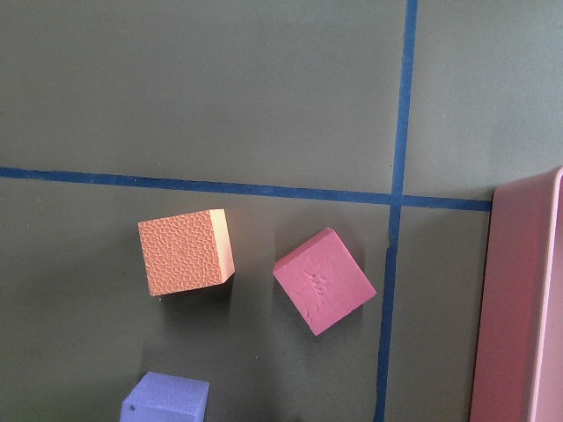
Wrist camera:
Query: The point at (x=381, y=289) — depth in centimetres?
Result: roughly 38.0 centimeters
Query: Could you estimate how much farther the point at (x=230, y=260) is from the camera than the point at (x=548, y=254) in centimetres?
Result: roughly 9.2 centimeters
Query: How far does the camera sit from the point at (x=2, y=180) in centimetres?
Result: roughly 38.6 centimeters
